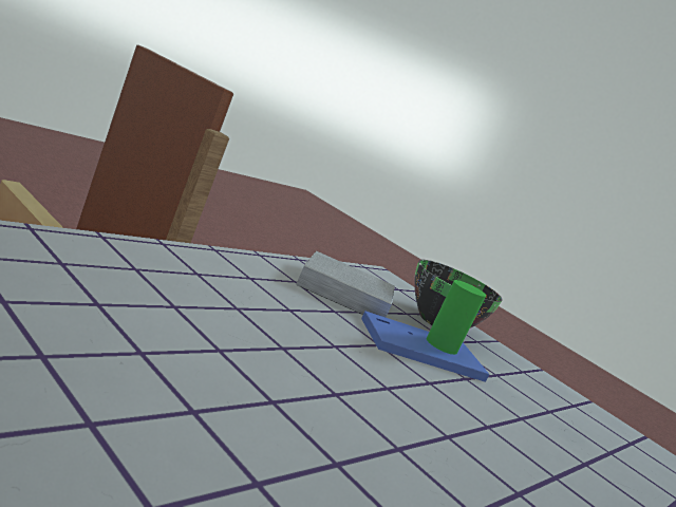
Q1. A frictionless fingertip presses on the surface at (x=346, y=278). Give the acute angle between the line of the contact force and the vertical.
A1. 1°

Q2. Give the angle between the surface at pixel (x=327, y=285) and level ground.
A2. 90°

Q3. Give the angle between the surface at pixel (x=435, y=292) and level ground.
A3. 74°

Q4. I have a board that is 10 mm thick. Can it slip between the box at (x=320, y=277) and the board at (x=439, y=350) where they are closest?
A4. No

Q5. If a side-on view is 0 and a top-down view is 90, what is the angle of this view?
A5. 13°

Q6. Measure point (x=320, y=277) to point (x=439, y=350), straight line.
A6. 128 mm

